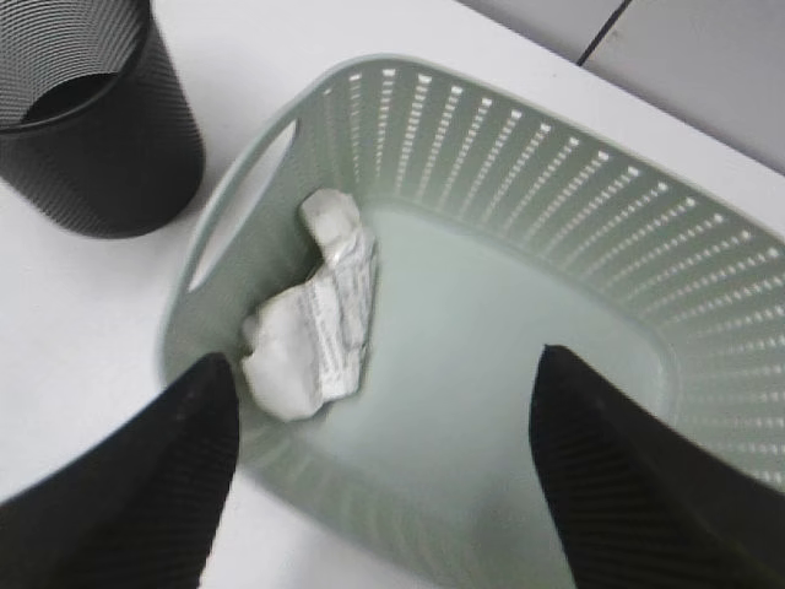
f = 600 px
To face the basket seen at (x=515, y=161) head-on, the hand should translate 48mm right and 19mm up.
Along the tool axis, the basket seen at (x=515, y=161) sits beyond the tool tip by 115mm.
